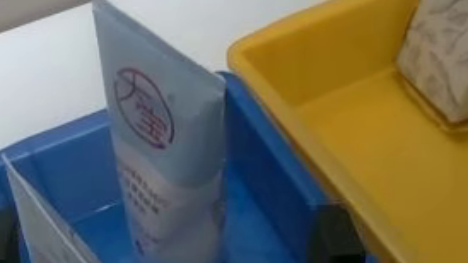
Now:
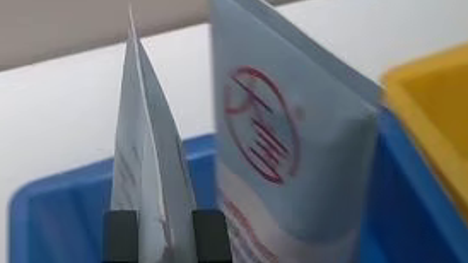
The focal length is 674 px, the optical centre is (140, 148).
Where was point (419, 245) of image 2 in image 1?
[268, 177]
